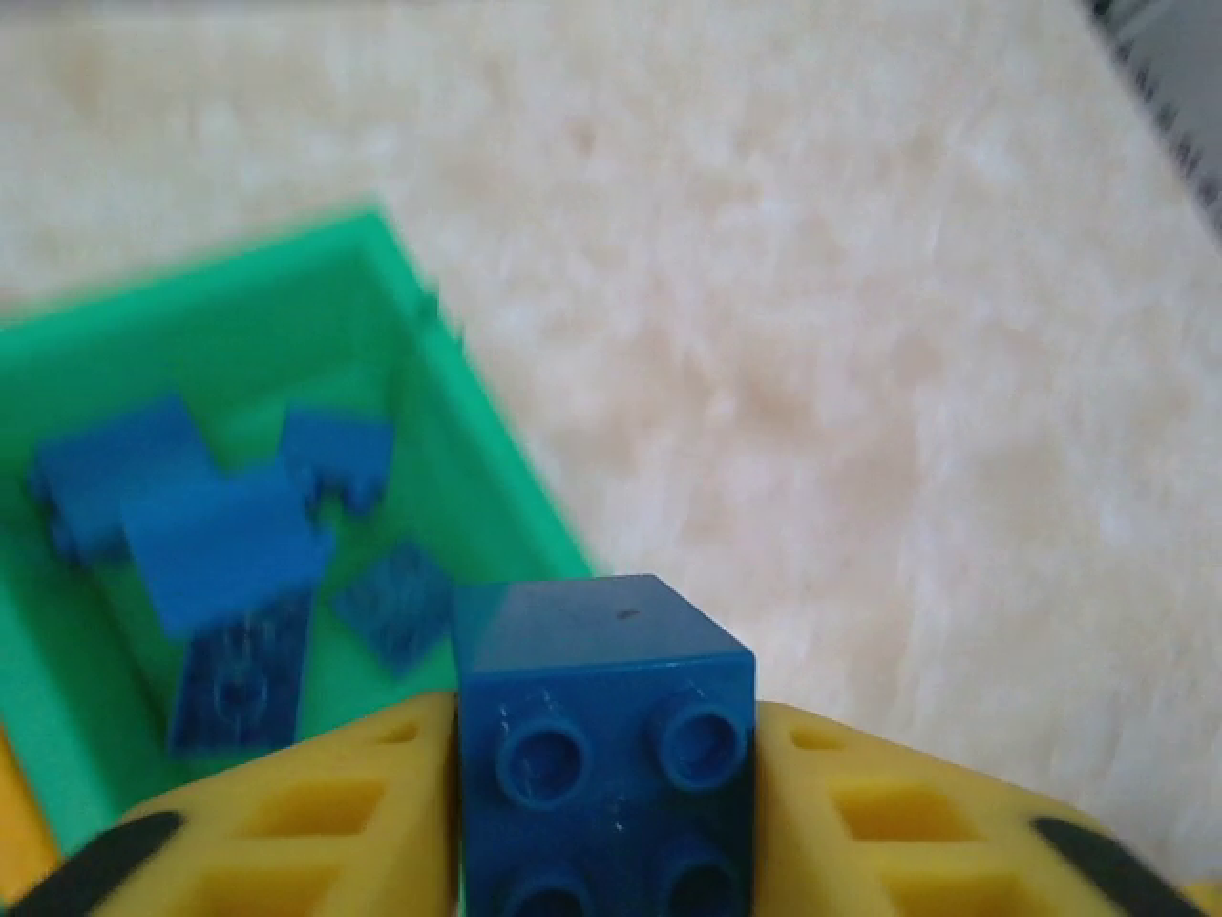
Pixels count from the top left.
[request] Splitting the image with a vertical line between the blue lego located at (608,698) and the blue brick located at (396,602), is the blue lego located at (608,698) in the right or left part?
[reply] right
[request] From the viewpoint of someone standing in front of the camera but facing toward the lens, on which side, left or right, does the blue lego located at (608,698) sit relative to the blue brick located at (396,602)?
[reply] left
[request] If you set aside whichever of the blue lego located at (608,698) and the blue brick located at (396,602) is farther from the camera, is the blue brick located at (396,602) what remains?
[reply] no
[request] Is it correct to say that the blue brick located at (396,602) sits farther from the camera than the blue lego located at (608,698)?
[reply] yes
